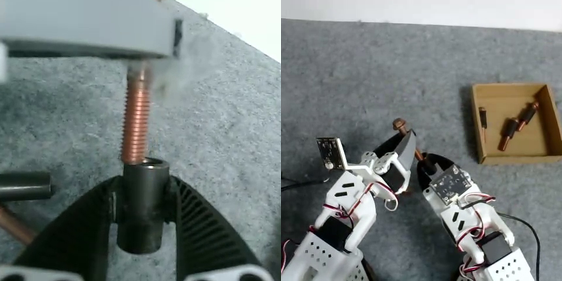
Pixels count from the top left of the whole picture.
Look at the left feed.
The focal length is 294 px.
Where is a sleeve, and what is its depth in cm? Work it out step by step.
Location: (23, 185)
Opposite edges: (21, 172), (23, 200)
Apparent size = √((23 − 21)² + (200 − 172)²) = 28 px
True size ≈ 1.8 cm
Depth = focal length × true size / apparent size = 294 × 1.8 / 28 = 18.9 cm
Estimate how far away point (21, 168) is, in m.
0.210
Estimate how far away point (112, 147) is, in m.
0.244
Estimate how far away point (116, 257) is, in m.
0.186
